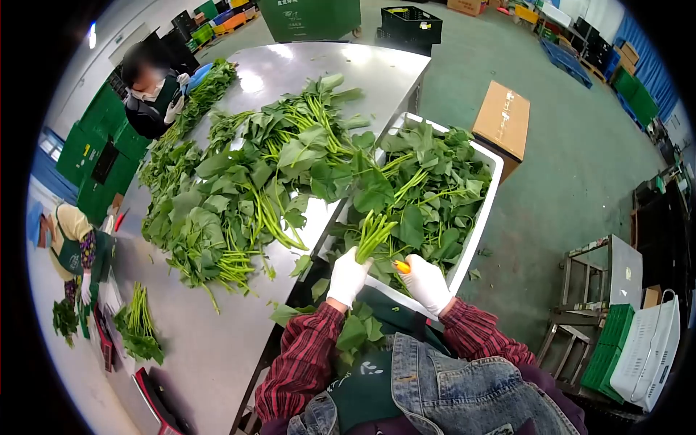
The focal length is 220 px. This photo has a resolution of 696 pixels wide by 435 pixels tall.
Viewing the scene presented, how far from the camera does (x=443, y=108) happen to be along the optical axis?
1432 mm

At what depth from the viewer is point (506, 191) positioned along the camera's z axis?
121.2 centimetres

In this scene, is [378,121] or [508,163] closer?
[378,121]

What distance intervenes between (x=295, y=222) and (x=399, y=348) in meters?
0.36

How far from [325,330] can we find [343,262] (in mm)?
142

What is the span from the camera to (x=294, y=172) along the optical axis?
49.0 cm

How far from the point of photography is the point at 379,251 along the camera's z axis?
2.142 ft

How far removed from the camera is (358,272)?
415 mm

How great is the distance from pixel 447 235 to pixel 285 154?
49.5 centimetres

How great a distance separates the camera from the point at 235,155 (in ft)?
1.52

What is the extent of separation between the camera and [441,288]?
0.39 m

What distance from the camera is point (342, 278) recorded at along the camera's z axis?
403 millimetres

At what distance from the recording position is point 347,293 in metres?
0.38

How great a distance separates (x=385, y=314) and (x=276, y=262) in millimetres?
273

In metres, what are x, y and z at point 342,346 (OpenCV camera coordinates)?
(-0.042, 0.193, 0.330)

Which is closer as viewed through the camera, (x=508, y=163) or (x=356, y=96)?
(x=356, y=96)

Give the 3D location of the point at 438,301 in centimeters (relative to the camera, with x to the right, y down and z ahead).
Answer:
(12.7, 12.9, 37.1)

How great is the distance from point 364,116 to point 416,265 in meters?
0.45

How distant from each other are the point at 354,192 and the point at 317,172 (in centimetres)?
15.0

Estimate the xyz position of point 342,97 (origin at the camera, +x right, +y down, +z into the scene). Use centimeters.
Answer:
(-8.1, -41.5, 61.3)
